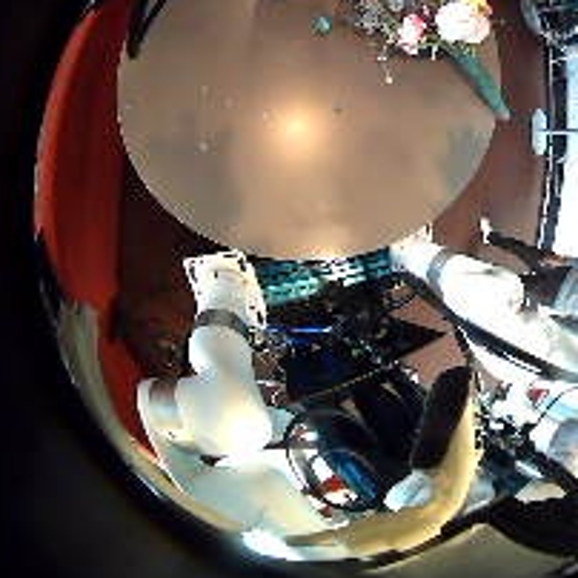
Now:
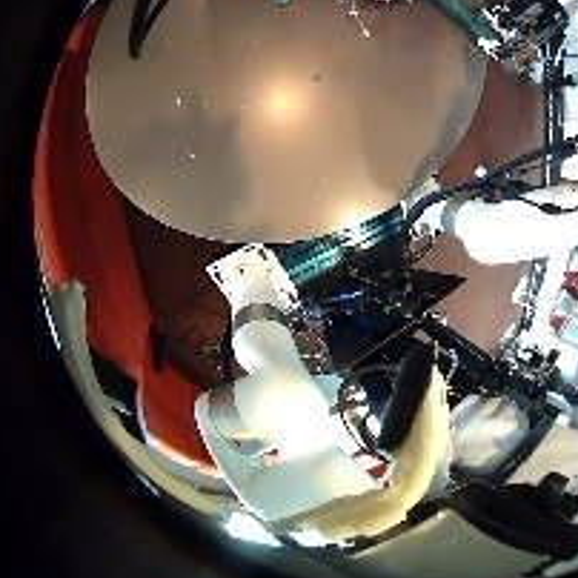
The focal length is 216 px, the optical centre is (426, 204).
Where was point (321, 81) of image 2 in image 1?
[341, 114]
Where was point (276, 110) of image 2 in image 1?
[294, 129]
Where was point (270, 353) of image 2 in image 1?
[224, 362]
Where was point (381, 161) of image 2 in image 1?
[380, 202]
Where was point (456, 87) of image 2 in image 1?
[461, 148]
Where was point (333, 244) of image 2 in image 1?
[314, 273]
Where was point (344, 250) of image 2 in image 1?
[325, 282]
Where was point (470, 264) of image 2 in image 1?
[451, 321]
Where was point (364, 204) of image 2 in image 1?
[357, 239]
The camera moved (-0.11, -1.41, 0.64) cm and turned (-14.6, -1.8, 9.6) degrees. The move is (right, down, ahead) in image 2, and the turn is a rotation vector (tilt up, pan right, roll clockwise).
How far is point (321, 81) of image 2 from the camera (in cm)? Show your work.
In image 1: (341, 114)
Lens distortion: too large to triangulate
Depth by eye ≈ 29.1 cm
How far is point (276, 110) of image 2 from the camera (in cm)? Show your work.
In image 1: (294, 129)
Lens distortion: too large to triangulate
Depth by eye ≈ 25.9 cm
